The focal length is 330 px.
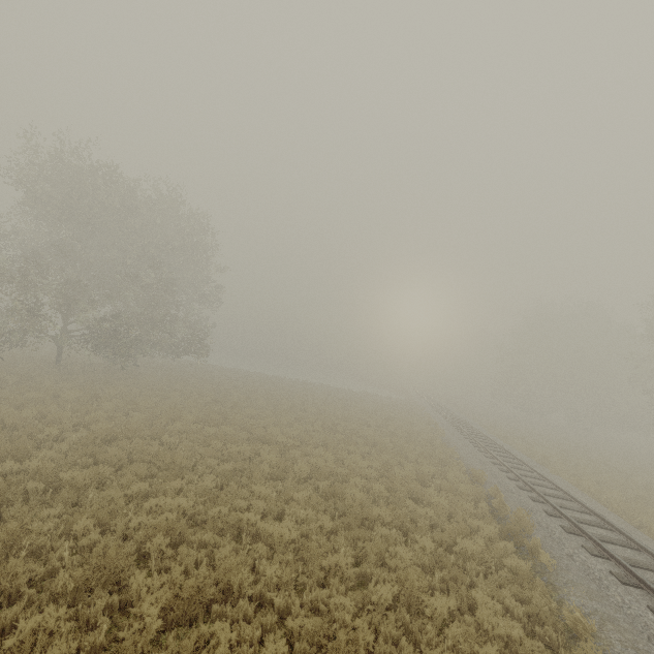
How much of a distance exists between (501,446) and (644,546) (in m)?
12.4

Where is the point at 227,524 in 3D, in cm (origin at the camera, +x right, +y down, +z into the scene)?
(-238, 474, 795)

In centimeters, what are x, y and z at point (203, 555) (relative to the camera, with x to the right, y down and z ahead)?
(-256, 473, 686)

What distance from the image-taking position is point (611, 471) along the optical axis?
75.3ft

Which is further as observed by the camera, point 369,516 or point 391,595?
point 369,516

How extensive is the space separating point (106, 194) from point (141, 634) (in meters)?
24.9

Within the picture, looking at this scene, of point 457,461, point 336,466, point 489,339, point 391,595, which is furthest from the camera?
point 489,339

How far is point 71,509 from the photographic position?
7728mm

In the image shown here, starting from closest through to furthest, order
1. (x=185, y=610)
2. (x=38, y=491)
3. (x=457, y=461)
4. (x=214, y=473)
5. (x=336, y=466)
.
1. (x=185, y=610)
2. (x=38, y=491)
3. (x=214, y=473)
4. (x=336, y=466)
5. (x=457, y=461)

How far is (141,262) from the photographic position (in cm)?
2541

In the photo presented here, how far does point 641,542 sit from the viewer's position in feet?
32.7

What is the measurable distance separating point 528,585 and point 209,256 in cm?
3047

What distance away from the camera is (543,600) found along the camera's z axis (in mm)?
7039

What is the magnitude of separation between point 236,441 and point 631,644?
40.9 ft

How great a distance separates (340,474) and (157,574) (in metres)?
7.80

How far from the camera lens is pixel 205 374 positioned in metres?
34.8

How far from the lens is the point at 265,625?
5567 millimetres

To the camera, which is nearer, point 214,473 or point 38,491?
point 38,491

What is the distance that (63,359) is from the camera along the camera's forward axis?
2676 centimetres

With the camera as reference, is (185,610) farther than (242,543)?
No
